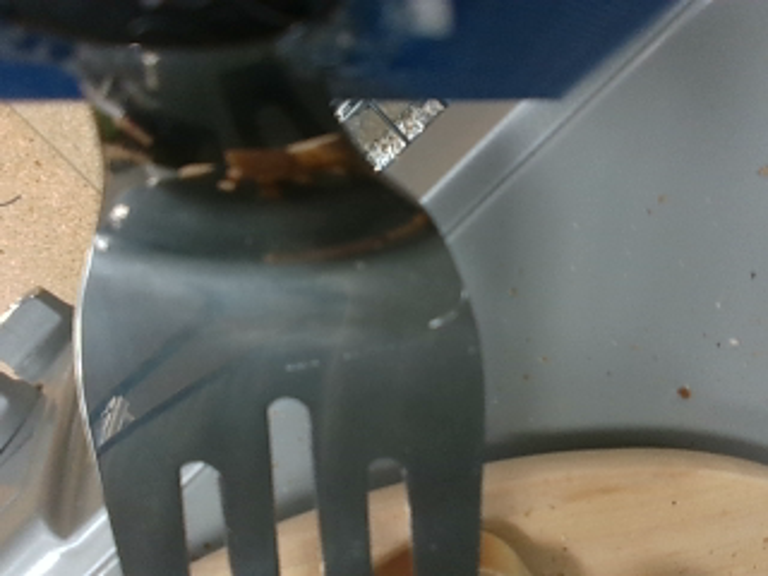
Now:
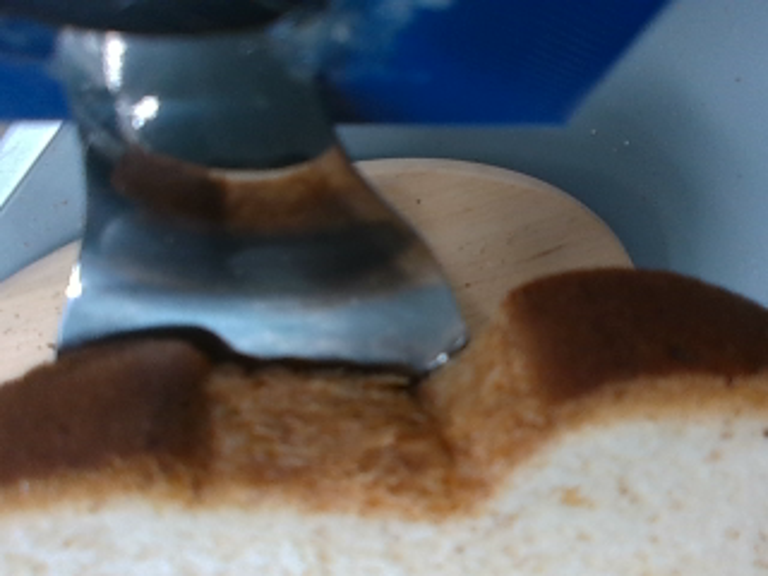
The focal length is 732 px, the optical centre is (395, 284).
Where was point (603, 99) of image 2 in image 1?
out of view
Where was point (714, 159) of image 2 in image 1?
out of view
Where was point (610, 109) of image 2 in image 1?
out of view
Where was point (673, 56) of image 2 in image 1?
out of view
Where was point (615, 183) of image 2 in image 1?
out of view
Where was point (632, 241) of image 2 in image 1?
out of view
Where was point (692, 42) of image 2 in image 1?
out of view
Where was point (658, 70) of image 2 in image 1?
out of view
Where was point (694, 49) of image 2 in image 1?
out of view
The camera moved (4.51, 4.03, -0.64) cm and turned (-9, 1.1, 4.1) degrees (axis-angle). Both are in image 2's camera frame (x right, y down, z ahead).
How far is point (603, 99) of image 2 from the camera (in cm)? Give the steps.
In image 1: out of view, so can't triangulate
Depth ≈ 17.6 cm
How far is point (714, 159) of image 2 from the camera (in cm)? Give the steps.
In image 1: out of view, so can't triangulate
Depth ≈ 18.6 cm
